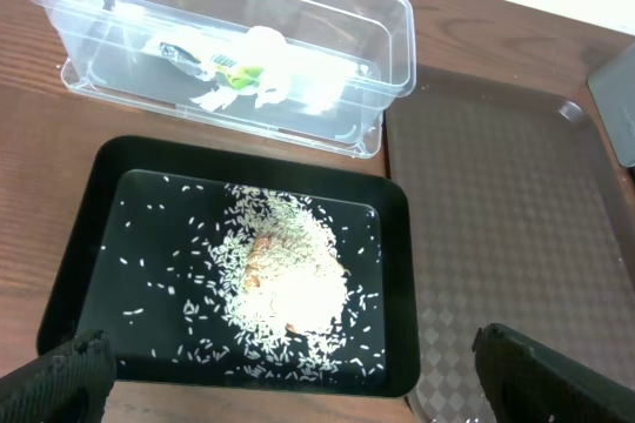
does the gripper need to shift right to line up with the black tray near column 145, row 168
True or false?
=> false
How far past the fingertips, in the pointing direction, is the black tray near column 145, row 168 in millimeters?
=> 257 millimeters
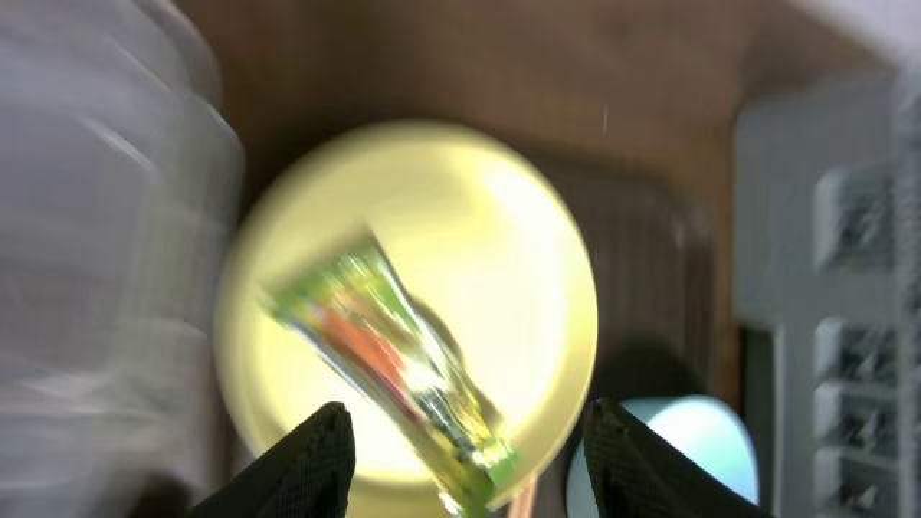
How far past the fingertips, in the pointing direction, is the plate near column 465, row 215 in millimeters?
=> 163 millimeters
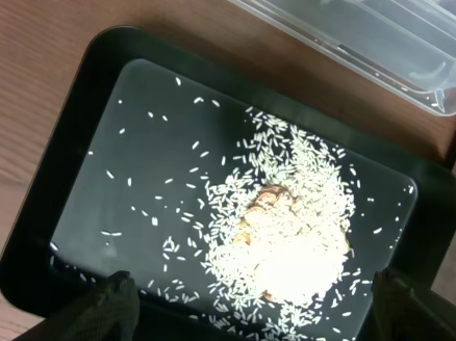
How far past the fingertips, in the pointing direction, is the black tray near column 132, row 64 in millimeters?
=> 176 millimeters
